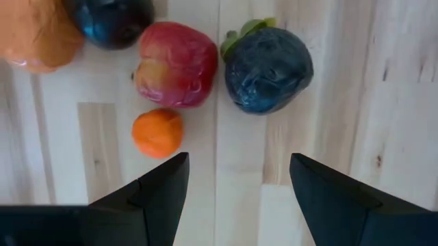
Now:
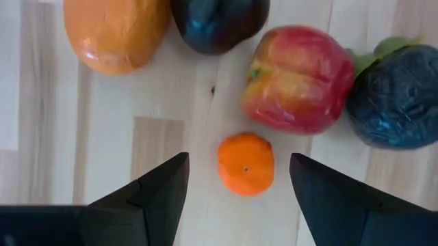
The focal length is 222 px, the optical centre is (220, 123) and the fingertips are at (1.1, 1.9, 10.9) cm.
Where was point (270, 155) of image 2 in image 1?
[171, 125]
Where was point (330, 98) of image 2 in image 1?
[188, 79]
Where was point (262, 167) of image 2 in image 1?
[163, 134]
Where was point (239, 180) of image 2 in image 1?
[147, 146]
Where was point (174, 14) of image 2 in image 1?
[73, 23]
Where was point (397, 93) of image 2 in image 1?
[239, 69]
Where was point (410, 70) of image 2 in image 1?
[245, 50]
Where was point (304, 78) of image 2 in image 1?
[161, 66]
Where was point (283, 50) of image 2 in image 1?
[147, 45]
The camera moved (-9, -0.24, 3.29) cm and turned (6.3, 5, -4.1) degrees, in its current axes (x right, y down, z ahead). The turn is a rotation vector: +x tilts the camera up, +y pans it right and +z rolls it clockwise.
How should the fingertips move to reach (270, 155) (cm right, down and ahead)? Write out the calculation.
Same point in image 1: (171, 125)
Lens distortion: small
Corrected for the turn = (171, 125) rotated by (-6.3, -5, 4.1) degrees = (149, 146)
Shift in x = 149 - 270 = -121 px
Pixels from centre = 149 - 220 = -71 px
Depth = (focal length × move right - pixels from centre × move ahead) / shift = (222 × (-9) - (-71) × 3.29) / (-121) = (-1998 - (-233.59)) / (-121) = -1764.41 / (-121) = 14.6 cm
Right of the camera = (x - centre x) × depth / focal length = (270 - 220) × 14.6 / 222 = 3.3 cm
Down from the camera = (y - centre y) × depth / focal length = (155 - 123) × 14.6 / 222 = 2.1 cm
From the fingertips = (right, down, depth) - fingertips = (3.3, 2.1, 14.6) - (1.1, 1.9, 10.9) = (2.2, 0.2, 3.7) cm
Would closing now pinch that exact spot? no
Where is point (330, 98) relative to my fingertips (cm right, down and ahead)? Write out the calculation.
Same point in image 1: (188, 79)
Lens distortion: small
Corrected for the turn = (188, 79) rotated by (-6.3, -5, 4.1) degrees = (171, 101)
Shift in x = 171 - 330 = -159 px
Pixels from centre = 171 - 220 = -49 px
Depth = (focal length × move right - pixels from centre × move ahead) / shift = (222 × (-9) - (-49) × 3.29) / (-159) = (-1998 - (-161.21)) / (-159) = -1836.79 / (-159) = 11.6 cm
Right of the camera = (x - centre x) × depth / focal length = (330 - 220) × 11.6 / 222 = 5.7 cm
Down from the camera = (y - centre y) × depth / focal length = (98 - 123) × 11.6 / 222 = -1.3 cm
From the fingertips = (right, down, depth) - fingertips = (5.7, -1.3, 11.6) - (1.1, 1.9, 10.9) = (4.6, -3.2, 0.7) cm
Would closing now pinch that exact spot? no
